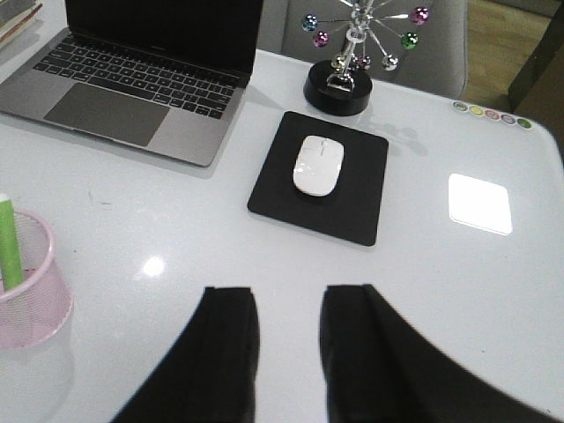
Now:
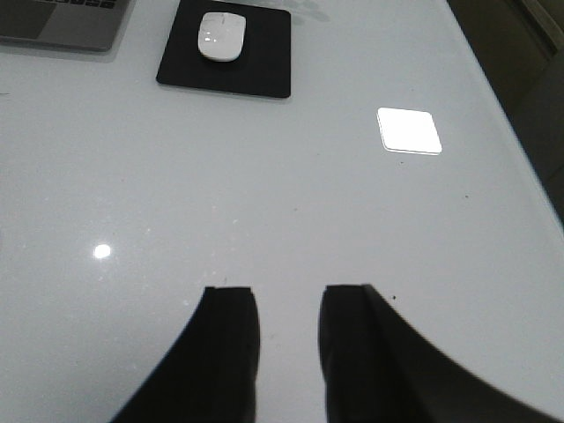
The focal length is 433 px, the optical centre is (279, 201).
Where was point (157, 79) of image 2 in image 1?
[248, 206]
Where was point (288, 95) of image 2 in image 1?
[373, 243]
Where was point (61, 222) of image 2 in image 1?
[133, 366]
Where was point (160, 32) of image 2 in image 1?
[259, 150]
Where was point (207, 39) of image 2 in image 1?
[303, 170]
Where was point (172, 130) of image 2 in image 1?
[253, 270]
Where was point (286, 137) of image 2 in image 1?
hidden
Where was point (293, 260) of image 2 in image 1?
out of view
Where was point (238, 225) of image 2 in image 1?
[302, 403]
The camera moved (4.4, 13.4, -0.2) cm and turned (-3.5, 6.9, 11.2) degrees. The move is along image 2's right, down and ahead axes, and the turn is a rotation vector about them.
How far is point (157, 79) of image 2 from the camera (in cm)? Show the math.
Same point in image 1: (248, 206)
Lens distortion: small
Corrected for the turn = (248, 206) rotated by (3.5, -6.9, -11.2) degrees = (194, 191)
Disparity in y = 191 - 79 = 112 px
Pixels from centre = 191 - 201 = -10 px
Depth = (focal length * move down - pixels from centre * move ahead) / disparity = (433 * 13.4 - (-10) * (-0.2)) / 112 = (5802.2 - 2) / 112 = 5800.2 / 112 = 51.8 cm
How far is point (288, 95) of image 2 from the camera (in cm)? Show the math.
Same point in image 1: (373, 243)
Lens distortion: small
Corrected for the turn = (373, 243) rotated by (3.5, -6.9, -11.2) degrees = (323, 202)
Disparity in y = 202 - 95 = 107 px
Pixels from centre = 202 - 201 = 1 px
Depth = (focal length * move down - pixels from centre * move ahead) / disparity = (433 * 13.4 - 1 * (-0.2)) / 107 = (5802.2 - (-0.2)) / 107 = 5802.4 / 107 = 54.2 cm
